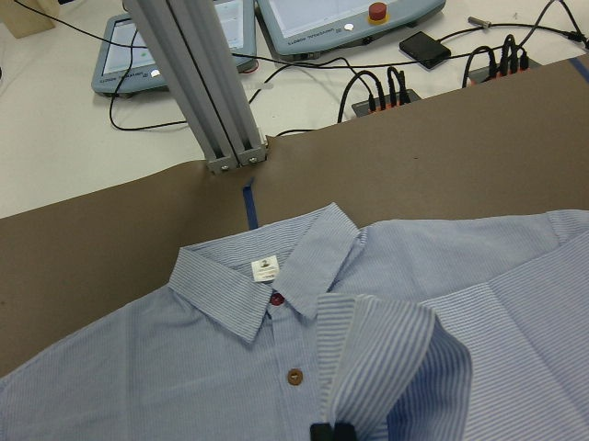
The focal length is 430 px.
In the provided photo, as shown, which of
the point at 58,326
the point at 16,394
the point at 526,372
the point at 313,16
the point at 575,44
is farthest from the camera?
the point at 313,16

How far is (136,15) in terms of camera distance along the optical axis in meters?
0.328

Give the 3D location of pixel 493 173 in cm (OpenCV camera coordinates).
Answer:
(19.9, -4.6, 42.7)

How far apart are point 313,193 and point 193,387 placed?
220 millimetres

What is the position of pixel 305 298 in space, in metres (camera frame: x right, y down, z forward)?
(0.008, 0.071, 0.383)

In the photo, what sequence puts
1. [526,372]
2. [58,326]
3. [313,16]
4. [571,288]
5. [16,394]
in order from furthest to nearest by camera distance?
[313,16]
[58,326]
[16,394]
[571,288]
[526,372]

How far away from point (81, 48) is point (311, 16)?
479 millimetres

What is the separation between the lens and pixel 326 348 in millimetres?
149

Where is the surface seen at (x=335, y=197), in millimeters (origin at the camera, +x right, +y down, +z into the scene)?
(42, -23, 444)

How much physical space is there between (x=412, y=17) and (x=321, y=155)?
0.374 m

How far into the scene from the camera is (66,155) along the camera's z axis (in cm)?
70.2

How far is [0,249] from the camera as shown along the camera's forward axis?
482 mm

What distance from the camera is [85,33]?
2.917 ft

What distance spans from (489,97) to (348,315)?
42.0cm

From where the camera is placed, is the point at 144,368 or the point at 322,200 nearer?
the point at 144,368

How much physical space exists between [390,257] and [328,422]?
280mm

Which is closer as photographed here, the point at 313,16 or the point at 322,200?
the point at 322,200

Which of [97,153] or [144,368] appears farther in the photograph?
[97,153]

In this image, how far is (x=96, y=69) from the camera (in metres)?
0.765

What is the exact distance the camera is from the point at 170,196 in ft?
1.576

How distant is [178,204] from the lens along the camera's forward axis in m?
0.473

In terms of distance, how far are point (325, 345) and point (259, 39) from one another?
725 mm

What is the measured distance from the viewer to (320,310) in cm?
16.1
